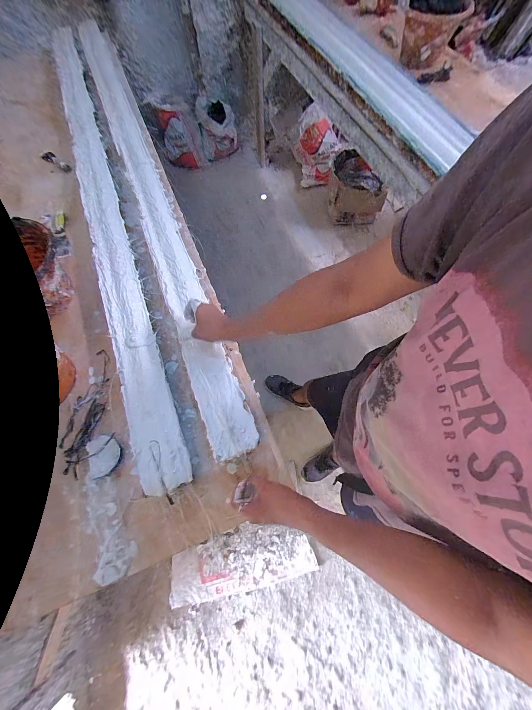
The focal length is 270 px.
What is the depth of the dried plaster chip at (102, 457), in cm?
59.0
